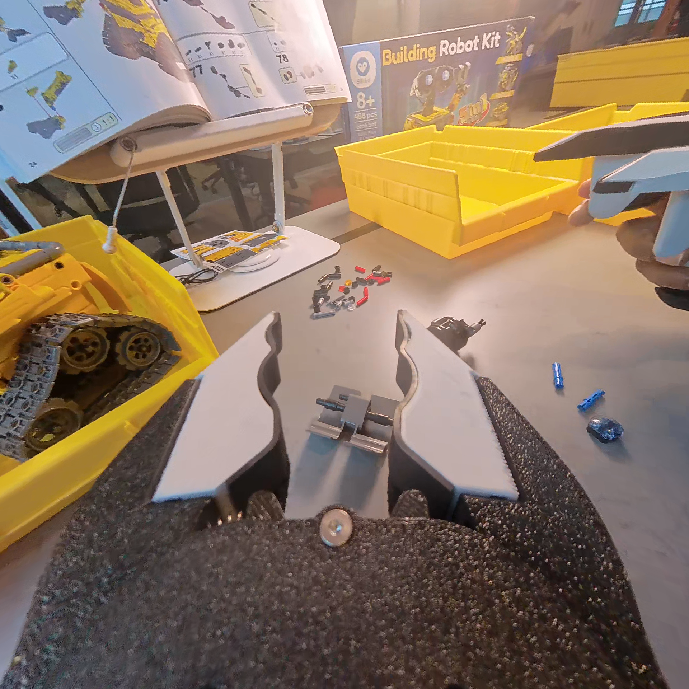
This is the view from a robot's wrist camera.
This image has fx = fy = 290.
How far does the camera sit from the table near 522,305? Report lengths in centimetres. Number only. 28.6
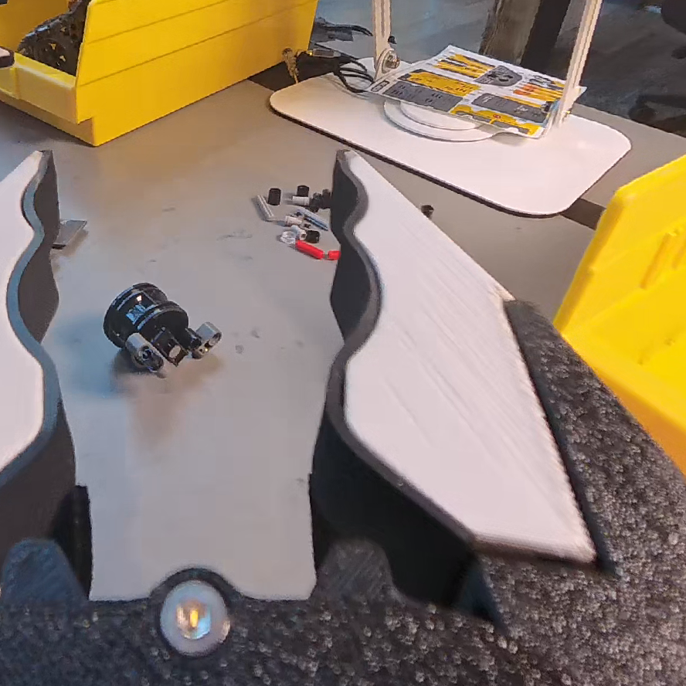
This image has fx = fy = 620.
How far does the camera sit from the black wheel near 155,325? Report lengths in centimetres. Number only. 24.5
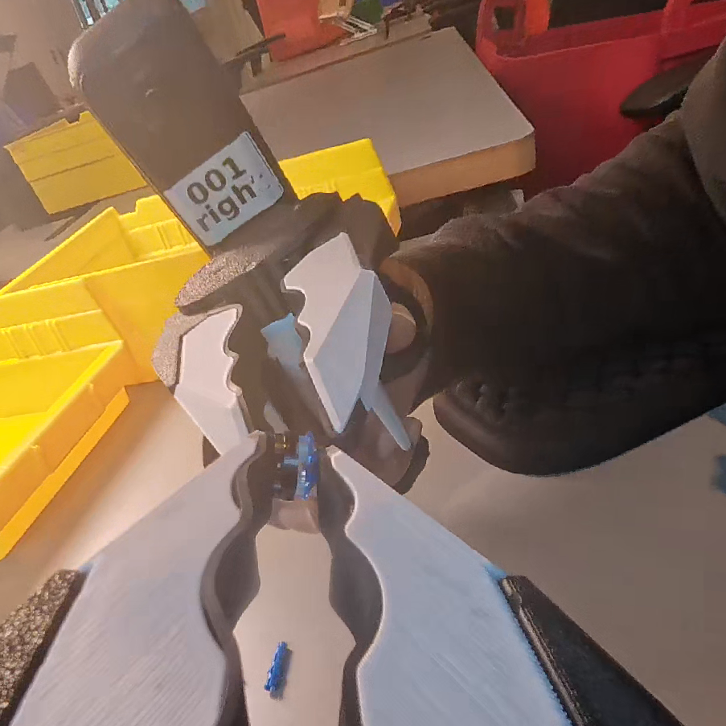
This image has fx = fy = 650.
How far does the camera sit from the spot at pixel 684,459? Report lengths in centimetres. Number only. 32.4
